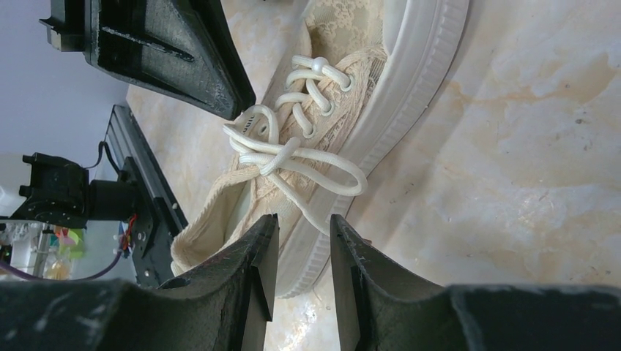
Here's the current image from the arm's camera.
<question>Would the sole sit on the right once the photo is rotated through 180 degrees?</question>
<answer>no</answer>
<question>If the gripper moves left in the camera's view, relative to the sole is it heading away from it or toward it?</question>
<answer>away from it</answer>
